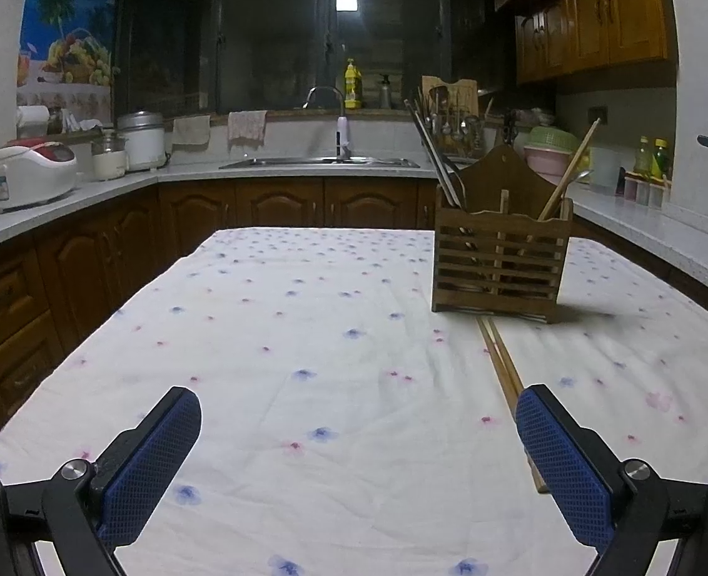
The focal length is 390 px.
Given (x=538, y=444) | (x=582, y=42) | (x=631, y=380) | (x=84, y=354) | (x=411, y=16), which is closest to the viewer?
(x=538, y=444)

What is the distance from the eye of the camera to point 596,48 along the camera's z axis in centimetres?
96.3

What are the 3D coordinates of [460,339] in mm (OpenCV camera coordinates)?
(102, 49, 359)

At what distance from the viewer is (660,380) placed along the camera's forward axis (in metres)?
0.265

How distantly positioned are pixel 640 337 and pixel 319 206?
122.2cm

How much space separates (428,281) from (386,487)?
1.071 ft

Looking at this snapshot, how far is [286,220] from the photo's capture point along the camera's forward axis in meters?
1.441

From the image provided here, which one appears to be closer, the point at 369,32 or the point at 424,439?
the point at 424,439

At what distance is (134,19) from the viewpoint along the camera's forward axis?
1684mm

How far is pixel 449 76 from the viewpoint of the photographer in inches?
70.89

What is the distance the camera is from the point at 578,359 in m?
0.314

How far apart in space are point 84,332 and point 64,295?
0.486ft

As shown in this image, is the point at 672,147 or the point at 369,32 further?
the point at 369,32

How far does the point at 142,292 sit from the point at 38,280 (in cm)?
67.6

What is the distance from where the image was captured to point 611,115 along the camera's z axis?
1.306 metres

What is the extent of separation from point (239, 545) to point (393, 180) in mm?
1339

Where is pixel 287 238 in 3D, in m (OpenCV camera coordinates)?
(-0.117, -0.086, 0.668)

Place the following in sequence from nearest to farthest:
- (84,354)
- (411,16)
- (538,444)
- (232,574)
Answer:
(538,444) → (232,574) → (84,354) → (411,16)

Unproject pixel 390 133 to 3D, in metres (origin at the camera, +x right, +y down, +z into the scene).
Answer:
(0.179, -0.756, 1.789)

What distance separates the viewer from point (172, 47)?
1.787m

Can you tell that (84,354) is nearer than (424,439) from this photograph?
No

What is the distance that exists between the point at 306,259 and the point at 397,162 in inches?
50.96

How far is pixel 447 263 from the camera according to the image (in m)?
0.395
